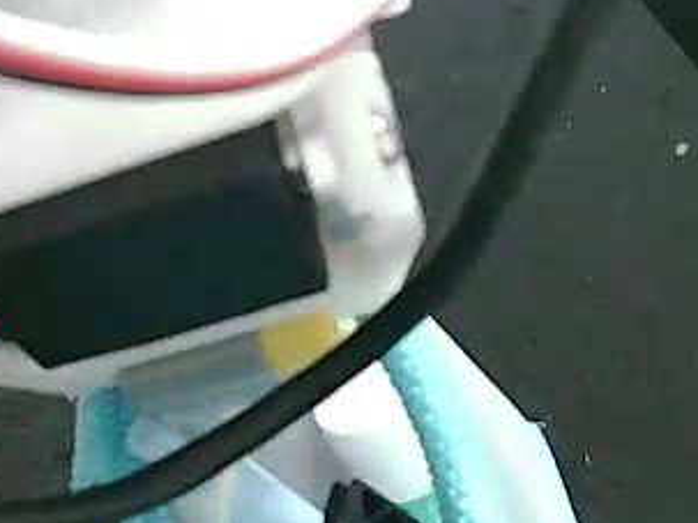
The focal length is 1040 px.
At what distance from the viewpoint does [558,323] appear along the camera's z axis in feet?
1.194

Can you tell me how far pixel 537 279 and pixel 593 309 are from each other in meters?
0.022

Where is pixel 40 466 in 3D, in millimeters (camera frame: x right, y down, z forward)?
(-77, 51, 252)

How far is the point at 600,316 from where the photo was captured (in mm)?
374

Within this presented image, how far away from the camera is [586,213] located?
40.1 cm

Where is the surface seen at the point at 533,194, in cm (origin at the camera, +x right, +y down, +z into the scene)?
(6.5, -2.3, 39.4)

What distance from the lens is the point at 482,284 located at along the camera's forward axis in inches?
14.14

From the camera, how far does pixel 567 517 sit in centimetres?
32.2

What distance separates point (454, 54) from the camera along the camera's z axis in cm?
42.1

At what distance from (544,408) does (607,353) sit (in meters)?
0.038

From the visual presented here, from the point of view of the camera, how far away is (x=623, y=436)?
34.8 cm

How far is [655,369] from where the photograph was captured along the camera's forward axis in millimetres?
371

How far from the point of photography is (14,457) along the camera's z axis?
251mm

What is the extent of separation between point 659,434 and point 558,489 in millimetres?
52

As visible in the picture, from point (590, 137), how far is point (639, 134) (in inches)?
0.99

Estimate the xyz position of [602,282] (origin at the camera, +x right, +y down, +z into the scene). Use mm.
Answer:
(87, 8, 384)
